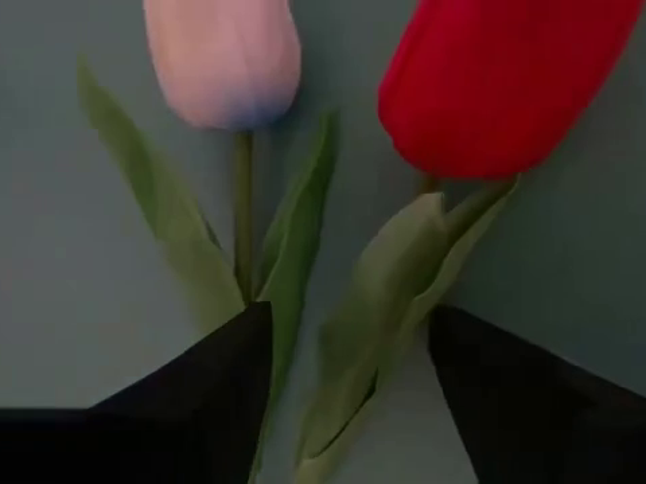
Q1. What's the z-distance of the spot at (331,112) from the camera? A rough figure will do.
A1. Approximately 11 centimeters.

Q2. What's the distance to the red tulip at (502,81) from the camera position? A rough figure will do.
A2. Looks like 7 centimeters.

